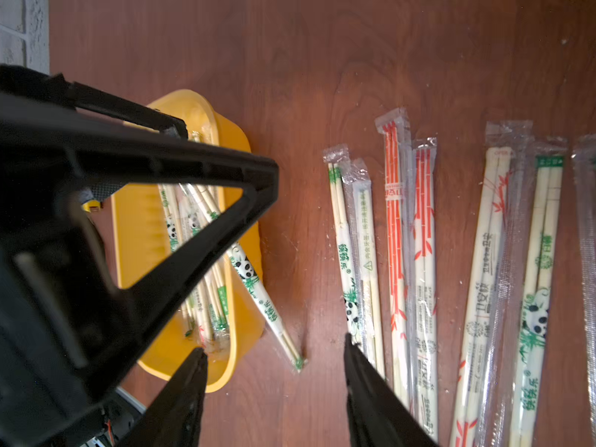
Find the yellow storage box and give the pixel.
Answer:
[233, 136]

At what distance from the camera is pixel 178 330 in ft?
0.946

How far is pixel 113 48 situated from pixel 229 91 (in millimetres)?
248

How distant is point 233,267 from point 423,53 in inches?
7.86

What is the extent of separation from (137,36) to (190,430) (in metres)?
0.429

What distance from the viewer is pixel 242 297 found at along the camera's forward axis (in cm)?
20.1

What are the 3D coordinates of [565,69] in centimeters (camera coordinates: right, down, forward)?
(15.0, -8.1, 15.3)

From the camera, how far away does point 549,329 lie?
0.161m

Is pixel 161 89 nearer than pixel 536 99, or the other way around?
pixel 536 99

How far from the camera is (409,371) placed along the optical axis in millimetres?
189

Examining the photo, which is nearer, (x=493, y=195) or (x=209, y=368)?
(x=493, y=195)

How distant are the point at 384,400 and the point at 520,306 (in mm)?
144

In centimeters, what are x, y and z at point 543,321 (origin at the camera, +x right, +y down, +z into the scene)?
(14.4, 5.4, 15.9)

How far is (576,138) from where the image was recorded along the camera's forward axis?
0.153m

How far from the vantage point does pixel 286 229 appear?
9.17 inches

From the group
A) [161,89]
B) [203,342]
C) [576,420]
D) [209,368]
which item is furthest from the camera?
[161,89]

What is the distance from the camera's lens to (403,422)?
66mm

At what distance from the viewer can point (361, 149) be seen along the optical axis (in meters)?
0.202
